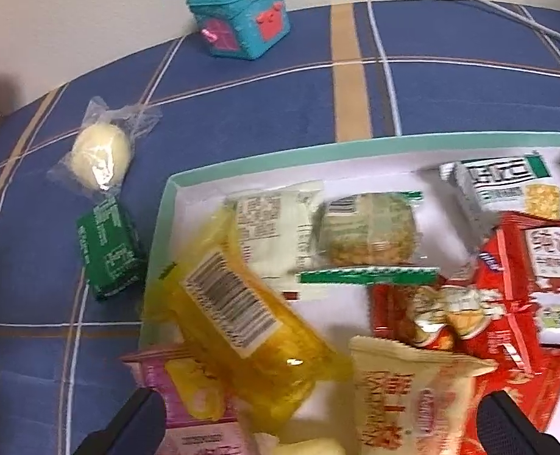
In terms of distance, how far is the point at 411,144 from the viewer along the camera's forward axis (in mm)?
224

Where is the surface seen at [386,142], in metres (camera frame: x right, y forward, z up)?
(0.066, 0.227, 0.055)

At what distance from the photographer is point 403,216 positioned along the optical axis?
18.8cm

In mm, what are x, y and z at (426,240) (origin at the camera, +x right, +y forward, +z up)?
(87, 212, -7)

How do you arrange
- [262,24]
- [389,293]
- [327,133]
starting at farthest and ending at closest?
[262,24] > [327,133] > [389,293]

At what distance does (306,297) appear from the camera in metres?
0.21

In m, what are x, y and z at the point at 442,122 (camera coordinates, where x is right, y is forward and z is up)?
(0.120, 0.257, 0.083)

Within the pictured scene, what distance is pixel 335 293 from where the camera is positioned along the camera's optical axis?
0.680 ft

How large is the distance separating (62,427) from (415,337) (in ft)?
0.79

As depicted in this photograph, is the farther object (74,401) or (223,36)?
(223,36)

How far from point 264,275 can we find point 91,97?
0.38 m

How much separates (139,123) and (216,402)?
0.783 feet

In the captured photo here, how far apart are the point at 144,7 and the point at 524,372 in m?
0.54

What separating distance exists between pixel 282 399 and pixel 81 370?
163mm

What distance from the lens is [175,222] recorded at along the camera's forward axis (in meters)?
0.25

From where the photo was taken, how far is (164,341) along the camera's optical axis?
192mm

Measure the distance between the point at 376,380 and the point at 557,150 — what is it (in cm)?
20.9

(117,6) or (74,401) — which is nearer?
(74,401)

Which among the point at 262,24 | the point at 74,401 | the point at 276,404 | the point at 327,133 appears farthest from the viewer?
the point at 262,24

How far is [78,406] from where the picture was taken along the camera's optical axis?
0.21 m

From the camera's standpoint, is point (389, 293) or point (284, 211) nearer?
point (389, 293)

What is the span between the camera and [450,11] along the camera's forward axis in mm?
354

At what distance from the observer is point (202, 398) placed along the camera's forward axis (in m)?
0.16
